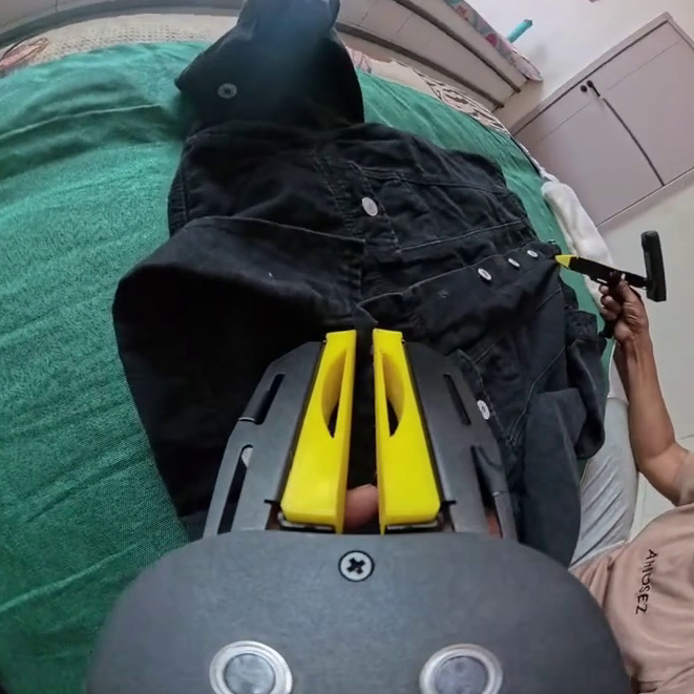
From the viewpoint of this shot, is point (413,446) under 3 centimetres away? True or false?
False
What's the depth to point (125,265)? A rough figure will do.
17 centimetres
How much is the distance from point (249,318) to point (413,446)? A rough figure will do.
14 centimetres
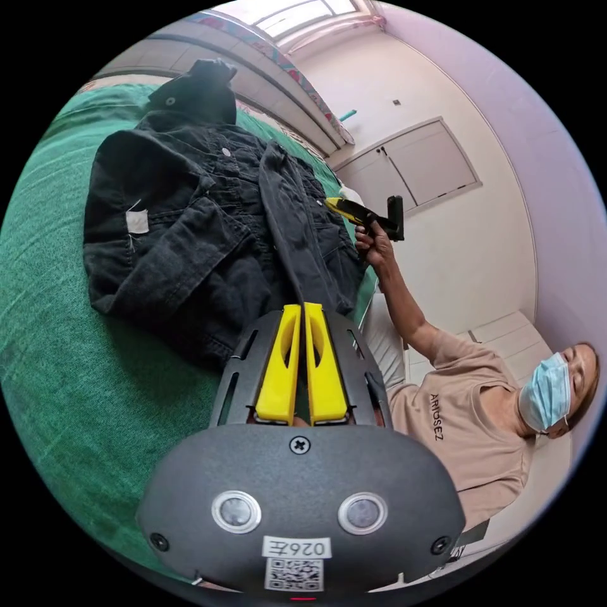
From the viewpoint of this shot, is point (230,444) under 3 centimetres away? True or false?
False
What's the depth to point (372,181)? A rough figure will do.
224 centimetres
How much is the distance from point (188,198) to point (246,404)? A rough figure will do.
24 centimetres
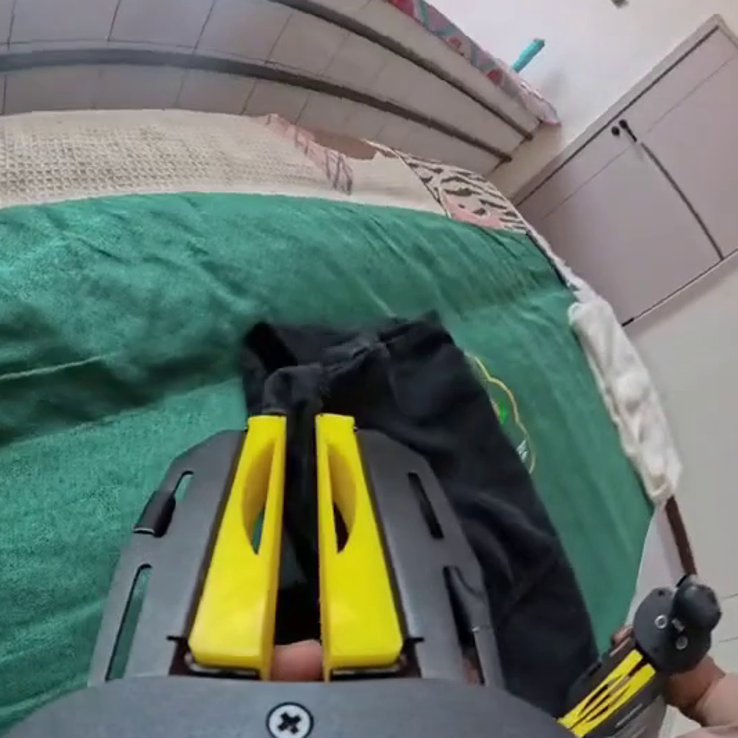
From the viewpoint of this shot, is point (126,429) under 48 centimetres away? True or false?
True
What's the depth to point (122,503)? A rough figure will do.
23 centimetres
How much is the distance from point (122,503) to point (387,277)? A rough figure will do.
43 centimetres
